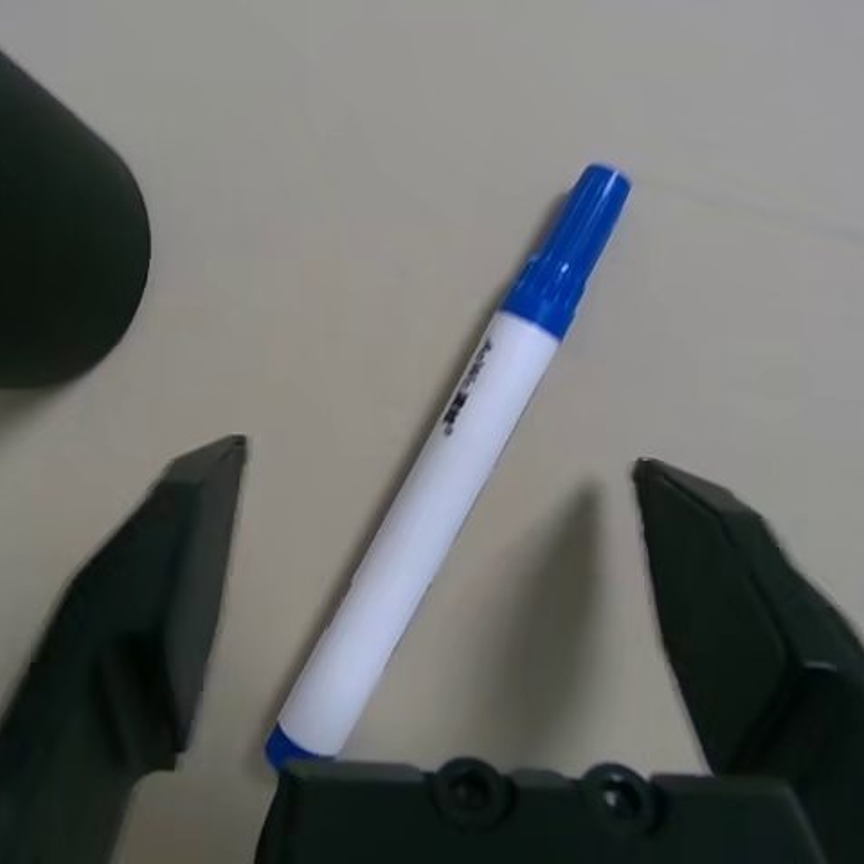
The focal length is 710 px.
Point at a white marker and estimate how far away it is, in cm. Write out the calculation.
Location: (467, 488)
Edge pixels: (418, 454), (481, 488)
Apparent size = √((481 − 418)² + (488 − 454)²) = 72 px
Actual size ≈ 1.4 cm
Distance from the camera = focal length × actual size ÷ apparent size = 710 × 1.4 ÷ 72 = 13.8 cm
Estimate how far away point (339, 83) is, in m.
0.153
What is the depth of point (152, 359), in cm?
16.2
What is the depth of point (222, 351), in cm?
15.9
